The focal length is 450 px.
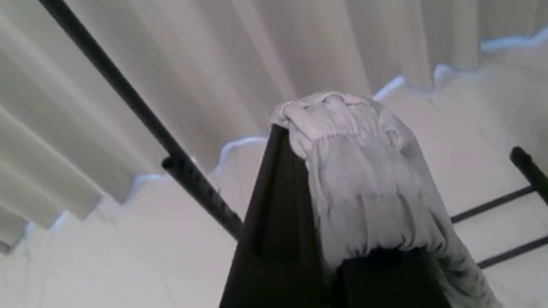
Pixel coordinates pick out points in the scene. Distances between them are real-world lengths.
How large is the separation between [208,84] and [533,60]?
3.534ft

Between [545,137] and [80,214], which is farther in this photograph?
[80,214]

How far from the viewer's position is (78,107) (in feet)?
4.63

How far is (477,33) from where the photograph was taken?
1.38 metres

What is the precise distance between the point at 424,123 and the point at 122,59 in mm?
969

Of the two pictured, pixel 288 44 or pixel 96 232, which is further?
pixel 96 232

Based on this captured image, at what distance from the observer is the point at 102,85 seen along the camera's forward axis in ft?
4.39

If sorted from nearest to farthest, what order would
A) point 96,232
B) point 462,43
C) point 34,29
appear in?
point 34,29
point 462,43
point 96,232

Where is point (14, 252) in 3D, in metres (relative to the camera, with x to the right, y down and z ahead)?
(-1.027, 0.390, 1.751)

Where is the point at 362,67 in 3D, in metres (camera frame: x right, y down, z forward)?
(0.297, -0.290, 1.471)

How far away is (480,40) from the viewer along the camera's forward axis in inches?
55.22

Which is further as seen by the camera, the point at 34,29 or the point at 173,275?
the point at 173,275

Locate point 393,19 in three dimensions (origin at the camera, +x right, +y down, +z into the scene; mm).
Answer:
(371, -416, 1349)

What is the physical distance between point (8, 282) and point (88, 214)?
0.38 metres

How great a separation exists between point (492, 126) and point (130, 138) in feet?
3.90

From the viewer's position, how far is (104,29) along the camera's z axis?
1189 millimetres

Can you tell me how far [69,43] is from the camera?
1.21 m

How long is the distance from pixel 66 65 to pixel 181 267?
72.7 cm

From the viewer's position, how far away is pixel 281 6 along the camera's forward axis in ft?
4.08

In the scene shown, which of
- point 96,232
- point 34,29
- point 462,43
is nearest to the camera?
point 34,29

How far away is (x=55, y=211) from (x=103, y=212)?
0.19 meters

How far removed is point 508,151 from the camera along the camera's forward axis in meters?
1.31

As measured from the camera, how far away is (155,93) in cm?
137.3
